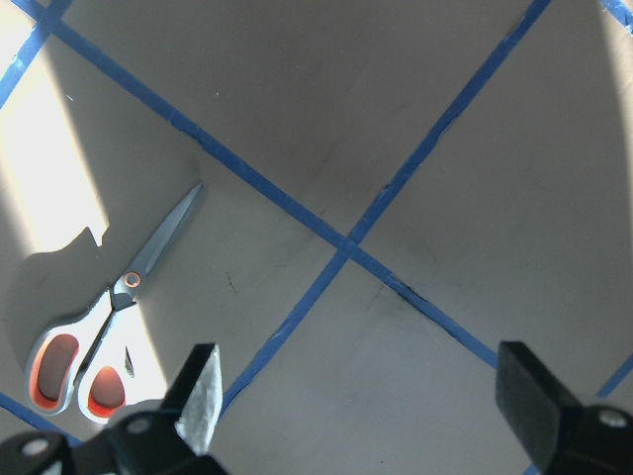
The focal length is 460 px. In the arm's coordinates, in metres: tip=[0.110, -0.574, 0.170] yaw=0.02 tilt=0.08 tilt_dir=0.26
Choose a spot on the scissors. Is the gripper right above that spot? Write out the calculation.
Scissors: at (128, 287)
Going straight down, the gripper lands at: (327, 246)
Gap right in the picture ≈ -0.136 m
Gap up in the picture ≈ -0.023 m
Picture right, in the arm's axes = (cos(yaw), sin(yaw)) = (cos(0.02), sin(0.02)) = (1.000, 0.020)
Picture up, in the arm's axes = (-sin(yaw), cos(yaw)) = (-0.020, 1.000)
Move = gap right * picture right + gap up * picture up = -0.136 * (1.000, 0.020) + (-0.023) * (-0.020, 1.000) = (-0.136, -0.026) m
Target = tip + move = (0.110, -0.574) + (-0.136, -0.026) = (-0.026, -0.600) m
Length of the move = sqrt((-0.136)^2 + (-0.026)^2) = 0.138 m
Lined up (within 0.02 m)? 0.138 >= 0.02, so no
